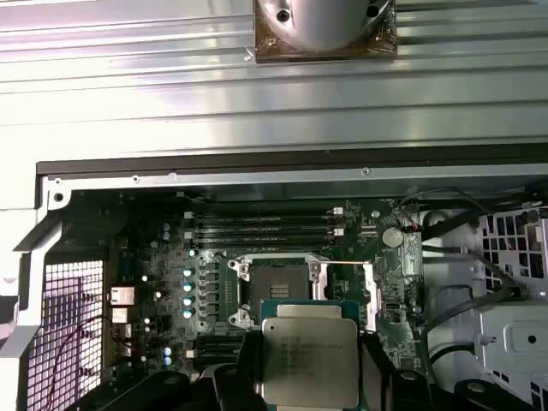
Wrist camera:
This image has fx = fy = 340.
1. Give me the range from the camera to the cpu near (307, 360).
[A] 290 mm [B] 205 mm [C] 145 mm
C
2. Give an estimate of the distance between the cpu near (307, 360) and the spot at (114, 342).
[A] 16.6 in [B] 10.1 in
B
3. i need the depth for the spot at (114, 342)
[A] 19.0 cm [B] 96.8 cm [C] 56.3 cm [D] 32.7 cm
D
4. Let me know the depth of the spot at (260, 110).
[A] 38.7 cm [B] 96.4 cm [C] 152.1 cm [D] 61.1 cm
A
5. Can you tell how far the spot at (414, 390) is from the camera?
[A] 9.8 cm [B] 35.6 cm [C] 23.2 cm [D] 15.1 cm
A
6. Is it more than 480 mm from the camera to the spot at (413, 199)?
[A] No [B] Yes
A
